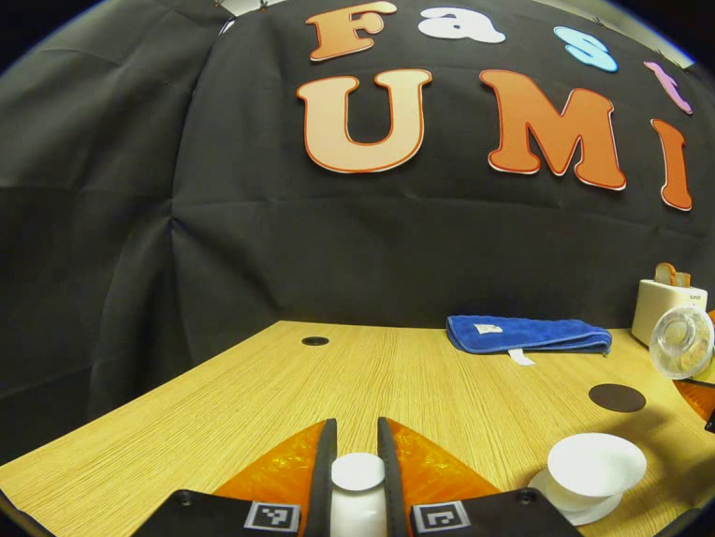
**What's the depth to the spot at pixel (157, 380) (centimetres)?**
55.8 cm

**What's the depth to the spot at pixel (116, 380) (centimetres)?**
44.0 cm

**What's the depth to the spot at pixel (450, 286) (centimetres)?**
63.5 cm

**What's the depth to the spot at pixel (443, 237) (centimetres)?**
61.5 cm

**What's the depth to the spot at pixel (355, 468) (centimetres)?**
9.2 cm

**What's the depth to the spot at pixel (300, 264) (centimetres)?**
67.5 cm

